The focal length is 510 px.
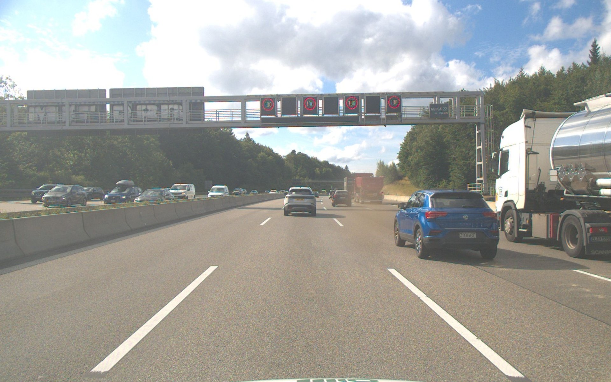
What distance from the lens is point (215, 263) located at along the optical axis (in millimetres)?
10639

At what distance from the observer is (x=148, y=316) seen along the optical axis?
20.3ft

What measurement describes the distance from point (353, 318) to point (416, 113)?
43.1 m

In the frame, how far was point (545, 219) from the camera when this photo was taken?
14.0m

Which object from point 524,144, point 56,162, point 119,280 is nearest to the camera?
point 119,280

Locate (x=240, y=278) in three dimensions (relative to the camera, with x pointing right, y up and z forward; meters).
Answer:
(-1.21, -1.49, 8.87)

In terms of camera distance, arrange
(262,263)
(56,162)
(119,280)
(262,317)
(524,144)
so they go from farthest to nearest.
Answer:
(56,162), (524,144), (262,263), (119,280), (262,317)

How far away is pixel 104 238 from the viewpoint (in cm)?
1536

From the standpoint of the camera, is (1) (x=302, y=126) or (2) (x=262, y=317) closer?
(2) (x=262, y=317)

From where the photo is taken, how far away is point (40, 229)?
39.4 ft

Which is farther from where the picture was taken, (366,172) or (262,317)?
(366,172)

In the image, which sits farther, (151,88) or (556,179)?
(151,88)

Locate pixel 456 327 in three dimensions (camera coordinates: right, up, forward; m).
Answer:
(1.68, -1.53, 5.92)

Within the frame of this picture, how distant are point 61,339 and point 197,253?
23.0 feet

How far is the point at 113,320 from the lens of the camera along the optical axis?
6.00 m

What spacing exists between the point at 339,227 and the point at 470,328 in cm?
1534

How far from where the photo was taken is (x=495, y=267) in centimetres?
1033

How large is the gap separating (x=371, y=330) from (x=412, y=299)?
1826mm

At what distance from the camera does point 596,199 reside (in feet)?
39.6

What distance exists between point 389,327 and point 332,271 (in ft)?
13.3

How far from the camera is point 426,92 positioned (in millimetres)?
47162

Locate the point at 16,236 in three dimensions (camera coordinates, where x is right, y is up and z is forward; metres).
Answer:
(-6.29, -1.00, 10.97)

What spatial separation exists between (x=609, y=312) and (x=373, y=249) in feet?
23.1
